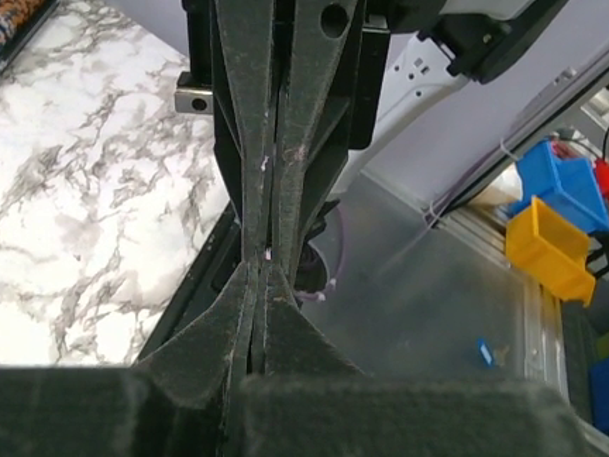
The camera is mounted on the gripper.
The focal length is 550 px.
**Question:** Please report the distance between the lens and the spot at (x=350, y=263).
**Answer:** The camera depth at the spot at (x=350, y=263) is 31.3 inches.

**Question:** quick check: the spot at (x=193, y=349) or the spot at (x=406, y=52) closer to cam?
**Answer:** In the comparison between the spot at (x=193, y=349) and the spot at (x=406, y=52), the closer to the camera is the spot at (x=193, y=349).

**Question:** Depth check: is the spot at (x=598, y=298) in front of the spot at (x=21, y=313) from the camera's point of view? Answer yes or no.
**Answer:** No.

